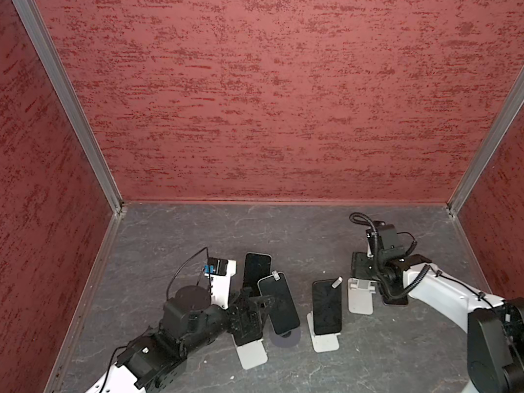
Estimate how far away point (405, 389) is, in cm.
85.0
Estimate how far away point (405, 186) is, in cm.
120.6
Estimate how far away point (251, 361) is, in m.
0.88
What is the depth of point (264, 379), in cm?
86.3
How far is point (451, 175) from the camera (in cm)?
118.0
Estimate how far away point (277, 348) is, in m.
0.91
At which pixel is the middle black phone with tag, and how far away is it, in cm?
(328, 294), 85.5 cm
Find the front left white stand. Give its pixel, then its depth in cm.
(251, 354), 88.8 cm
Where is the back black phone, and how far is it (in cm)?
(256, 265), 94.4 cm
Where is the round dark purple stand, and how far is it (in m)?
(288, 339), 0.924 m
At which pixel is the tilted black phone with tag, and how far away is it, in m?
(275, 288), 0.859 m
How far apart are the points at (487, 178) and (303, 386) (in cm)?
84.4
